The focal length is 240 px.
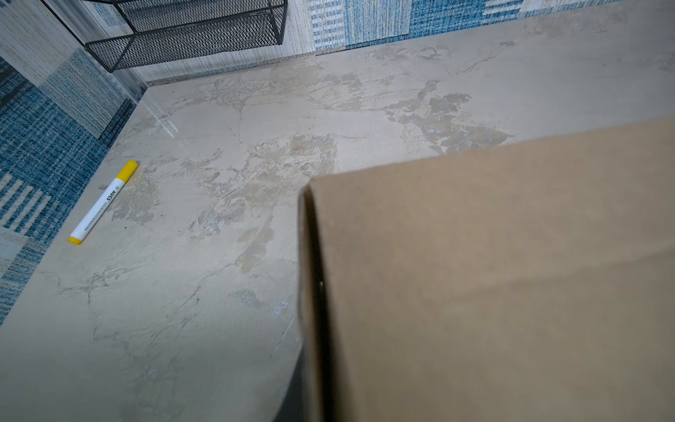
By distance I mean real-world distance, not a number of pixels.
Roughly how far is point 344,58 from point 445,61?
0.18m

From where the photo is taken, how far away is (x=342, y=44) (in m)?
0.51

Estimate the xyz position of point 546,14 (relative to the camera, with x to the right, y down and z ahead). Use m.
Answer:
(0.411, -0.325, 0.434)

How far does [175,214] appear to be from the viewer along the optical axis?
0.34 m

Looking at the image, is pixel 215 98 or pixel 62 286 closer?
pixel 62 286

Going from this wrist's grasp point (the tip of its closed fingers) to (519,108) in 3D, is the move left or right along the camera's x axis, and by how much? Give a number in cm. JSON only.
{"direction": "right", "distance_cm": 27.6}

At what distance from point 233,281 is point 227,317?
36 mm

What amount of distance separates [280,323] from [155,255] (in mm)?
193

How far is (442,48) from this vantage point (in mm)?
434

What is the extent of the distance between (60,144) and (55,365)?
36.5 centimetres

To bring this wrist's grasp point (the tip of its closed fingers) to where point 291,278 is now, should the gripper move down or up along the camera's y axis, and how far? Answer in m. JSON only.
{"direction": "down", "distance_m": 0.026}

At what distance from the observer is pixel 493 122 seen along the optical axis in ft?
1.07

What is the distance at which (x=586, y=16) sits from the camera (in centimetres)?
41.3

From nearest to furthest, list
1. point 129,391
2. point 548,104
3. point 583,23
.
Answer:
point 129,391 < point 548,104 < point 583,23

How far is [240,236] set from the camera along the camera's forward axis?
300mm

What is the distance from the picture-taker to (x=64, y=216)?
42.3cm

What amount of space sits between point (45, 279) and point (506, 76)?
72.0 centimetres

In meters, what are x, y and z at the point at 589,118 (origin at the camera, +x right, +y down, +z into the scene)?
(0.345, -0.103, 0.305)

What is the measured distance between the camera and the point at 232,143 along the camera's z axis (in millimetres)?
394

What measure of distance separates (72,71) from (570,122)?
828 mm

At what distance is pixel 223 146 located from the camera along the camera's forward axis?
0.39 meters

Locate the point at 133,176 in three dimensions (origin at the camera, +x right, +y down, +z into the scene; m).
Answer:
(-0.317, -0.042, 0.393)

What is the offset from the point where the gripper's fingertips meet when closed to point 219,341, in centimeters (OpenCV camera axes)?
(-10.6, 8.1, 14.8)

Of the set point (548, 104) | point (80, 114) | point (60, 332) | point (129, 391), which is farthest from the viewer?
point (80, 114)

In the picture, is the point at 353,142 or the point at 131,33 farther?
the point at 131,33

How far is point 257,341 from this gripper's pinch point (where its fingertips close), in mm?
175

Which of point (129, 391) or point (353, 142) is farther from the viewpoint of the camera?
point (353, 142)
